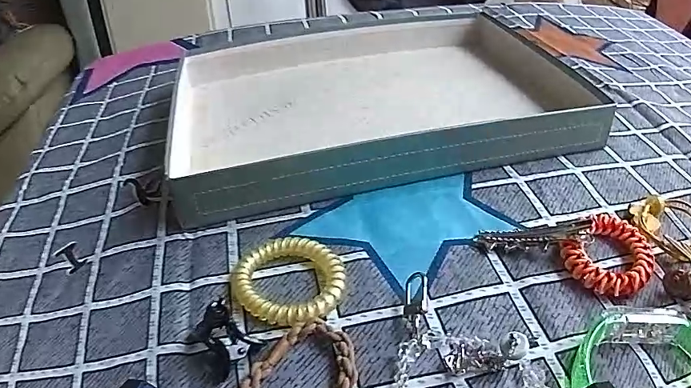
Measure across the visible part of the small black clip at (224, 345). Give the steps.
Physical span: about 2.3 cm
Edges: (201, 320), (238, 360)
Span in pixels = sqrt((238 - 201)^2 + (360 - 320)^2) = 54 px
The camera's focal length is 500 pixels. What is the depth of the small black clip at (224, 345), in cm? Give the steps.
Depth = focal length * physical span / span in pixels = 500 * 2.3 / 54 = 21.3 cm
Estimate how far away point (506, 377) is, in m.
0.196
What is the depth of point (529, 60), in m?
0.392
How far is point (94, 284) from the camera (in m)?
0.246
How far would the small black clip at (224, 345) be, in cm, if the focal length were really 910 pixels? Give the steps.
Depth = focal length * physical span / span in pixels = 910 * 2.3 / 54 = 38.8 cm
